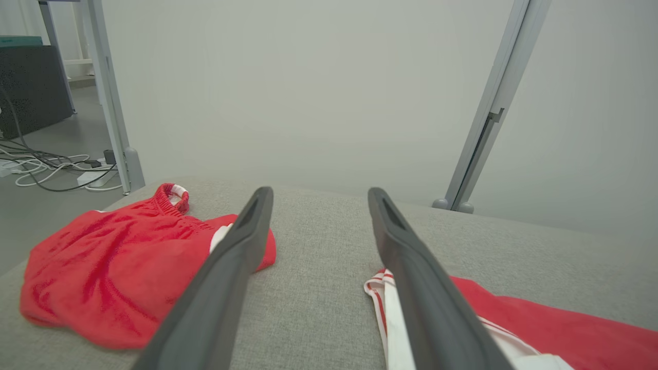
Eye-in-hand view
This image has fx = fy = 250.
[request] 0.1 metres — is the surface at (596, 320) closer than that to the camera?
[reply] nope
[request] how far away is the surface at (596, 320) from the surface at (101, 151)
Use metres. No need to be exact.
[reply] around 1.79 metres
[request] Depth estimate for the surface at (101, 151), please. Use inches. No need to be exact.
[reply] around 49 inches
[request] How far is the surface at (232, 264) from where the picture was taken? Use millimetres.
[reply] around 70 millimetres
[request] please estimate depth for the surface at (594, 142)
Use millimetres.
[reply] around 586 millimetres
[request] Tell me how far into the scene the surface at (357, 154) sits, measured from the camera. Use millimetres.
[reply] around 691 millimetres
